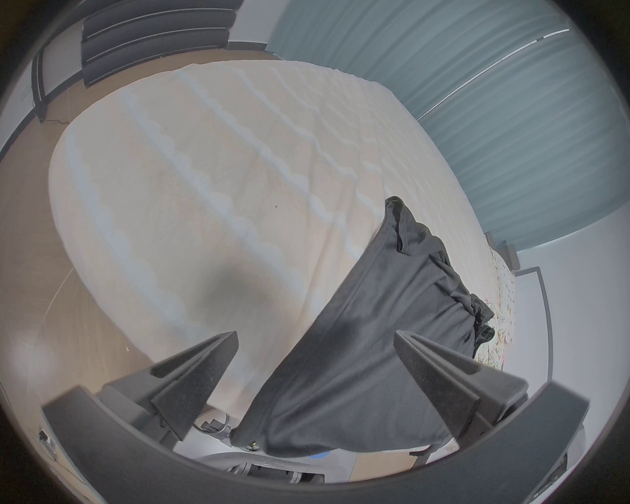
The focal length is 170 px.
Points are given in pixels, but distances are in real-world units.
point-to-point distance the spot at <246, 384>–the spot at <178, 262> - 98 mm
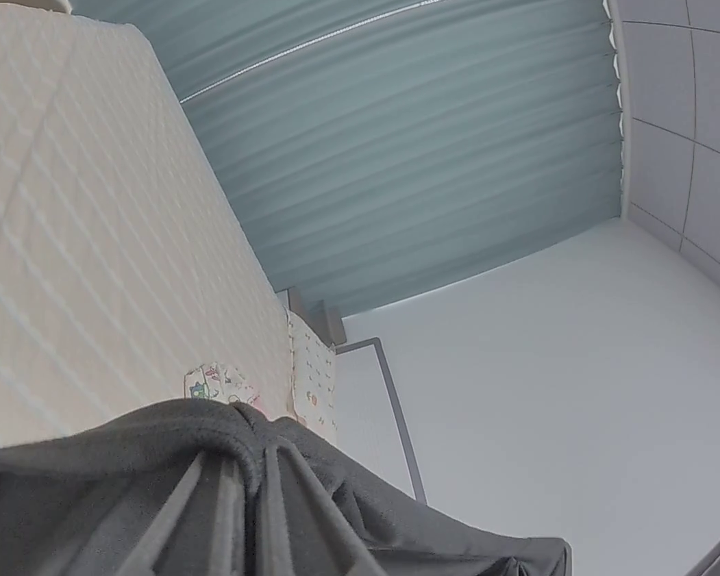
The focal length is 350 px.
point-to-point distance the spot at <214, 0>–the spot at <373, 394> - 2164 mm
